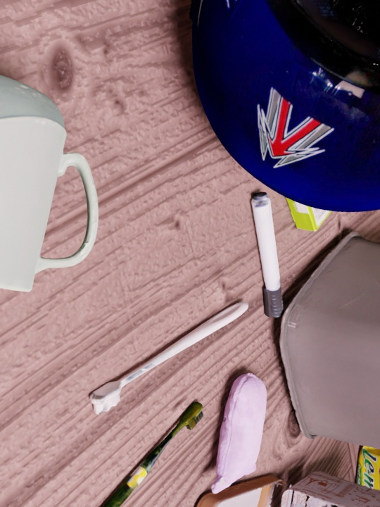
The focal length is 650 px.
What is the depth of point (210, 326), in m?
0.541
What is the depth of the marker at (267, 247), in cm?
62.4
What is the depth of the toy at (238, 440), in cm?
62.2
